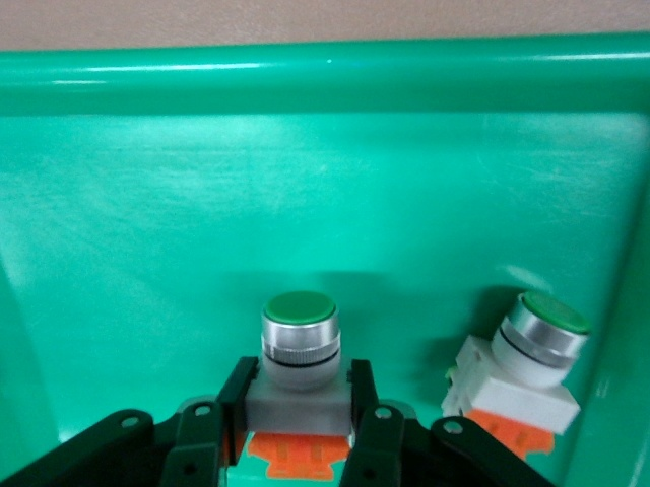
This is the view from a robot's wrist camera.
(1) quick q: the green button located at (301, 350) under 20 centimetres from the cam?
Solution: Yes.
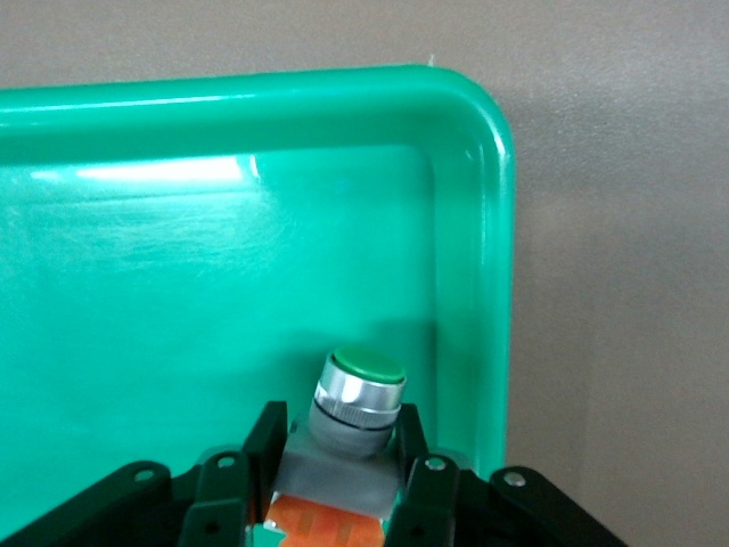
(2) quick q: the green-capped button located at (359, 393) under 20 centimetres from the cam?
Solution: Yes.
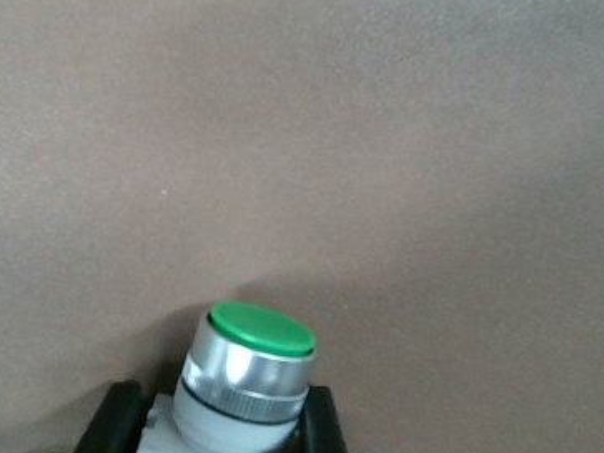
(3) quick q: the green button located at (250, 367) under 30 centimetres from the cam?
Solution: Yes.
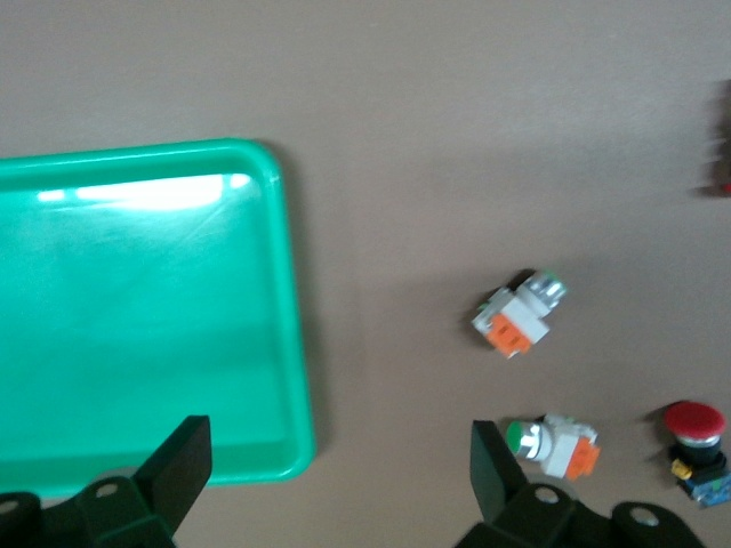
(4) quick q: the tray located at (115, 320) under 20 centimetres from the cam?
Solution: No.
